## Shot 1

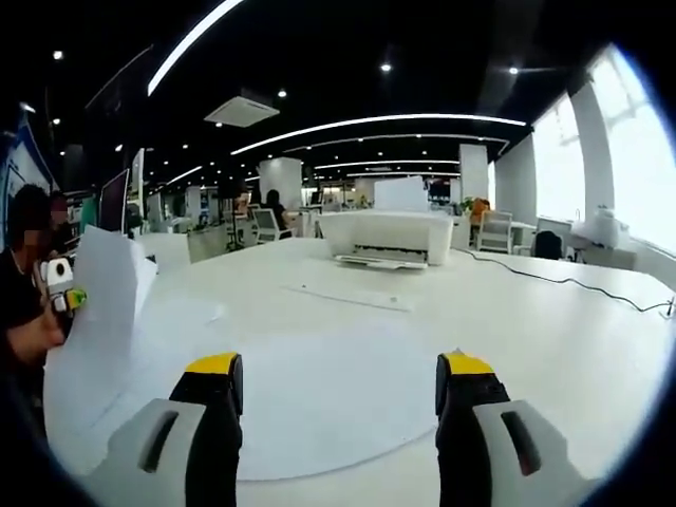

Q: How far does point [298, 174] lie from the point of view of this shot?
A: Roughly 216.8 inches
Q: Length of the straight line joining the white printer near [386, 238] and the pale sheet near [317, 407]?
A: Roughly 22.6 inches
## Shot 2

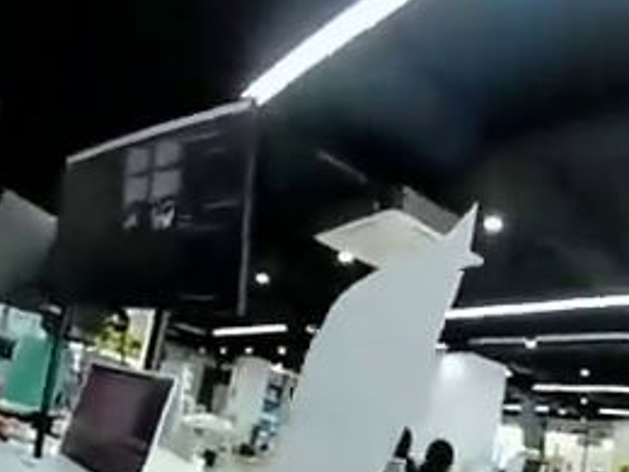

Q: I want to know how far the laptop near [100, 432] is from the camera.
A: Roughly 34.5 inches
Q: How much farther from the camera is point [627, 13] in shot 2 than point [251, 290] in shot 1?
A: 54.8 inches
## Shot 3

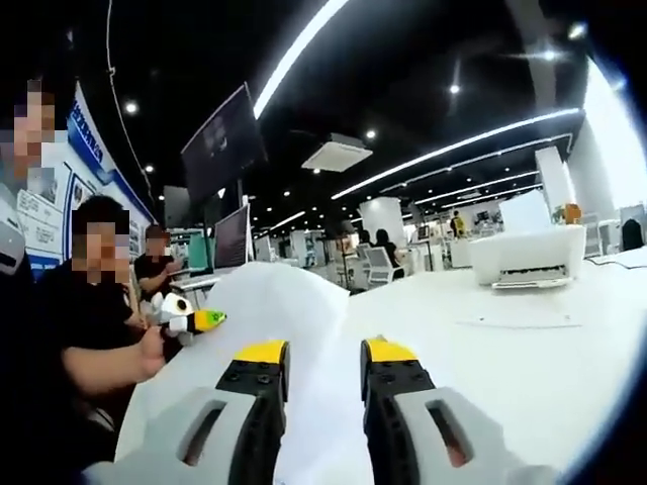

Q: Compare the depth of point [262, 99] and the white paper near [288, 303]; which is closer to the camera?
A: The white paper near [288, 303]
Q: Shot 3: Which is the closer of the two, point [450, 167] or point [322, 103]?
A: Point [322, 103]
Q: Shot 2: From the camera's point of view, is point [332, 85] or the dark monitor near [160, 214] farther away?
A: Point [332, 85]
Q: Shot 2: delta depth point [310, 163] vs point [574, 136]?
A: Roughly 35.7 inches
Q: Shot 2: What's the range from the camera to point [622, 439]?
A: Roughly 181.1 inches
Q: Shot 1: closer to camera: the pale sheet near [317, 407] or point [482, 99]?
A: The pale sheet near [317, 407]
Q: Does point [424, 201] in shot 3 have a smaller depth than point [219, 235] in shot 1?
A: No
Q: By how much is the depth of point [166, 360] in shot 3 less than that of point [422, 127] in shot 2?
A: 108.7 inches
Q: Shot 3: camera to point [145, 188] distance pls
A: Roughly 126.1 inches
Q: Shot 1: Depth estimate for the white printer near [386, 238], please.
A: Roughly 27.0 inches
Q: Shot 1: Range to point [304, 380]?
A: Roughly 8.4 inches
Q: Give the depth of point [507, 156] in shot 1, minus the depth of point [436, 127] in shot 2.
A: 41.8 inches
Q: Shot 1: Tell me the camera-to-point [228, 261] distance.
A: Roughly 28.9 inches
